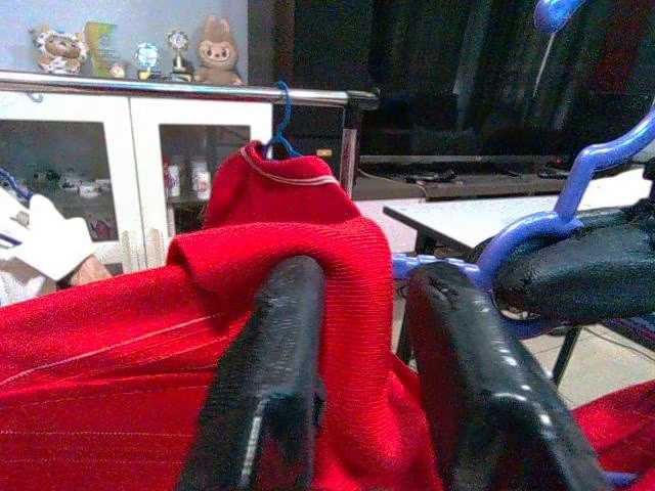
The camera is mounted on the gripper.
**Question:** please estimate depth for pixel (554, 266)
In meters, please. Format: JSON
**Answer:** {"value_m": 0.118}

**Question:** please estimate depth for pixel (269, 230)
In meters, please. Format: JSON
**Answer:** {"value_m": 0.101}

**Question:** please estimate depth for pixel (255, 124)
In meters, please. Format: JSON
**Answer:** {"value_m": 1.036}

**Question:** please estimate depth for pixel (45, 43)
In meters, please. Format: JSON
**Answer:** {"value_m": 1.039}

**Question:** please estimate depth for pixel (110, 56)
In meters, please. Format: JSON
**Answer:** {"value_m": 1.094}

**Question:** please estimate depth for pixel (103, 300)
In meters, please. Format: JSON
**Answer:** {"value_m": 0.108}

